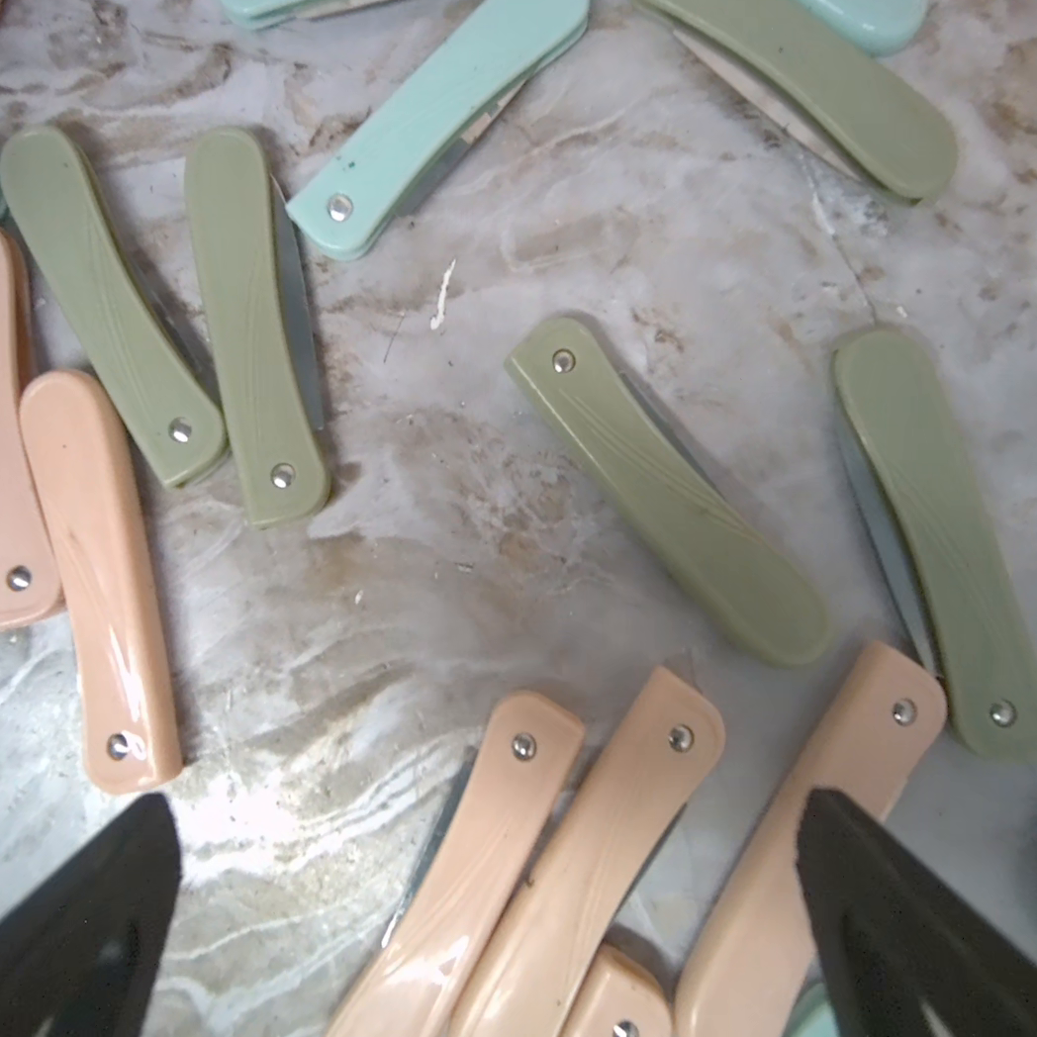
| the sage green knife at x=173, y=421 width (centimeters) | 2.0 |
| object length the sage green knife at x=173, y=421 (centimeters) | 10.0 |
